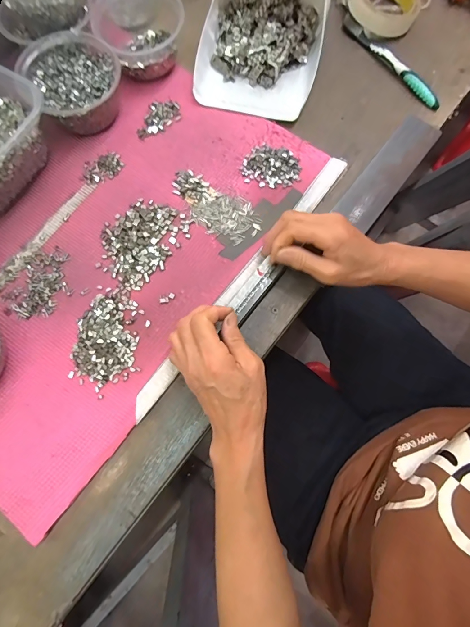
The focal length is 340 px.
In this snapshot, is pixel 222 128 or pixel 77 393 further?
pixel 222 128

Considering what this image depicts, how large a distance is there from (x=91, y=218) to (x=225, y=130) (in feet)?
0.670

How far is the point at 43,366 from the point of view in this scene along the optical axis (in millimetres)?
360

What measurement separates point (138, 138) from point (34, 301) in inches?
9.45

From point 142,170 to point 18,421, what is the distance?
0.318 m

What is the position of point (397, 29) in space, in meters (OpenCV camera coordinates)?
(0.226, -0.394, 0.472)

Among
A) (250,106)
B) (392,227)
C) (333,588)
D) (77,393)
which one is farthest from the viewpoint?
(392,227)

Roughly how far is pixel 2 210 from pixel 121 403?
274mm

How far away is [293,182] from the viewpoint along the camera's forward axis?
1.356ft

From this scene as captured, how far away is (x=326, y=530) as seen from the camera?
1.353 feet

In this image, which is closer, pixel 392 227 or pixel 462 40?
pixel 462 40

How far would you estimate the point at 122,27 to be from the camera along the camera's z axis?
490mm

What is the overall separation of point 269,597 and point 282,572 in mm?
21

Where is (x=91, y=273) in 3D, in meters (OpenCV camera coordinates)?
(-0.165, -0.046, 0.387)

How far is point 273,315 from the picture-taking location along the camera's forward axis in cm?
38.7

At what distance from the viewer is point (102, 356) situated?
35.6 cm

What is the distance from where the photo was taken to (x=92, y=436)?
0.344 m

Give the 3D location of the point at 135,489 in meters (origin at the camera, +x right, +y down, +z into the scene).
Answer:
(-0.100, 0.176, 0.341)

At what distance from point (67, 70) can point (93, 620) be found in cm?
102.7

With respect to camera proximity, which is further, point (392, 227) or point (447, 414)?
point (392, 227)

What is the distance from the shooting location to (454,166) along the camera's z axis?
2.518ft

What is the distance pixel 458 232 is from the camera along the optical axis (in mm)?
562

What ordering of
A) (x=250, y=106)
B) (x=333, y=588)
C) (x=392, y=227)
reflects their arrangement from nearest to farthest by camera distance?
(x=333, y=588) → (x=250, y=106) → (x=392, y=227)
